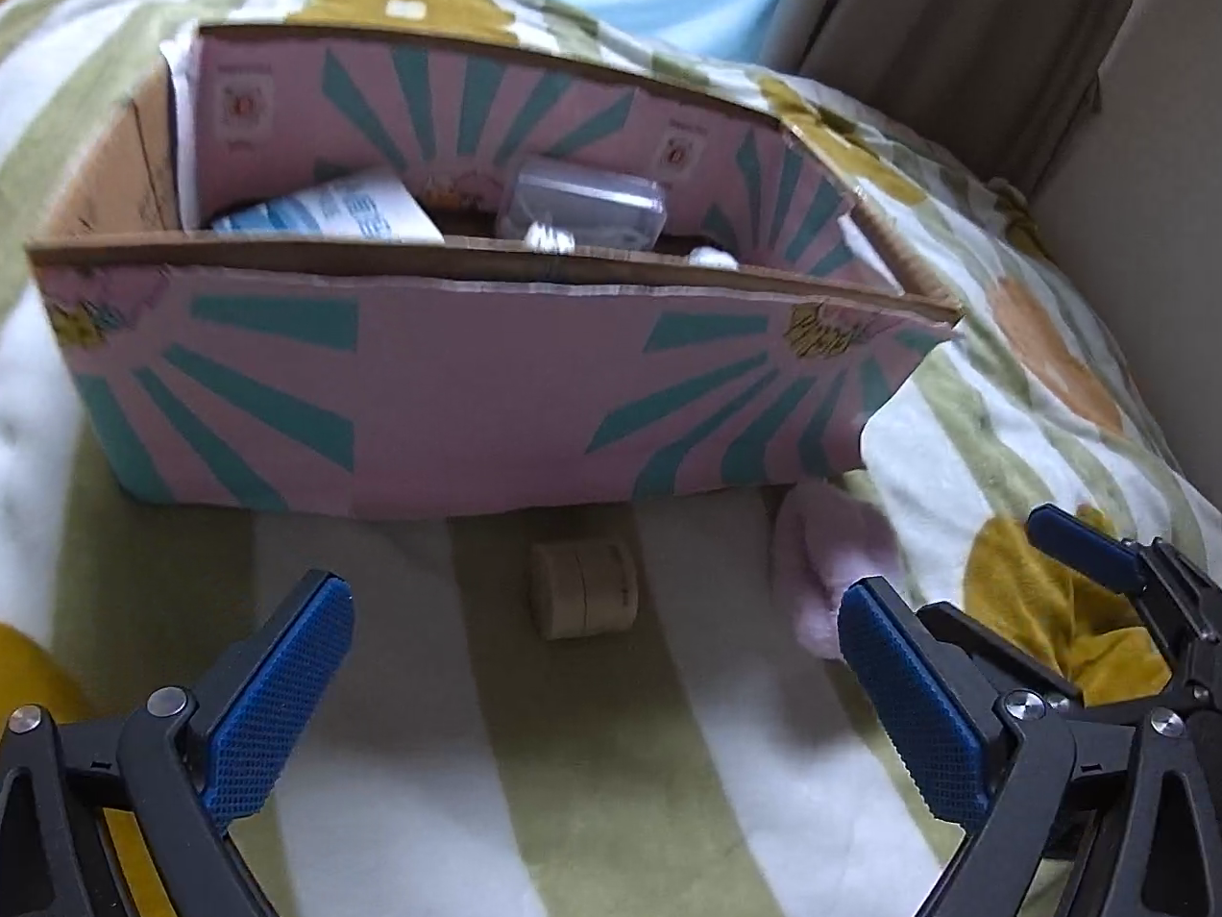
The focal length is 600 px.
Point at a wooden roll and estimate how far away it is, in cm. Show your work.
Pixel: (584, 594)
Edges: (531, 593), (638, 581)
Apparent size = √((638 - 531)² + (593 - 581)²) = 108 px
Actual size ≈ 3.4 cm
Depth = focal length · actual size / apparent size = 600 · 3.4 / 108 = 18.9 cm
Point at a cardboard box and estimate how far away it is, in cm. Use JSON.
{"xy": [464, 392], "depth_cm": 15.5}
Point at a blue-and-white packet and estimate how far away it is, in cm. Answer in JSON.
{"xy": [329, 214], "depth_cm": 21.3}
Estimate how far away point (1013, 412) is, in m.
0.361
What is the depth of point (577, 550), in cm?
18.7
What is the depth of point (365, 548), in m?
0.181
